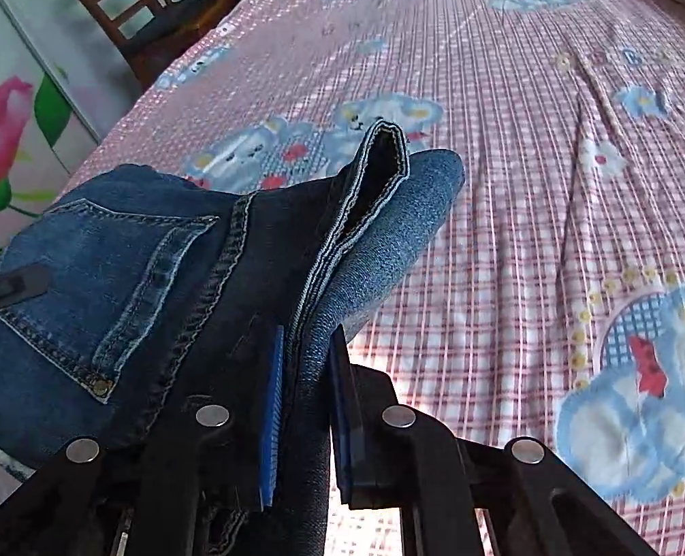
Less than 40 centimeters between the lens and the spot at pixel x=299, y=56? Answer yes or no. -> No
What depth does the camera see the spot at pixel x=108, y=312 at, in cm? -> 19.9 centimeters
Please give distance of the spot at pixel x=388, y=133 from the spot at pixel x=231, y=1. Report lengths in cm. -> 156.8 centimeters
